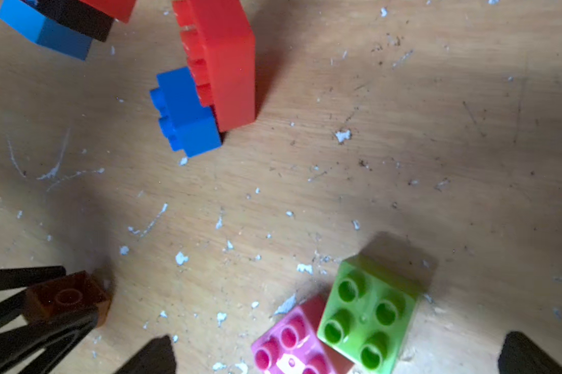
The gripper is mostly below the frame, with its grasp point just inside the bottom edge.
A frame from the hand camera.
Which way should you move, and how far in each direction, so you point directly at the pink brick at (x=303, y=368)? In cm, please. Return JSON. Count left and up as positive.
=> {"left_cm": 1.0, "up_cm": -4.0}
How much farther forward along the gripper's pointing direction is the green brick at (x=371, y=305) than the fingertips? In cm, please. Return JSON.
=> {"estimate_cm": 3.0}
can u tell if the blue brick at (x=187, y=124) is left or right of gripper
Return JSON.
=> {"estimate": "left"}
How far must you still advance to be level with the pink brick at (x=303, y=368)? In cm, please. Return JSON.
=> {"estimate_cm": 2.3}
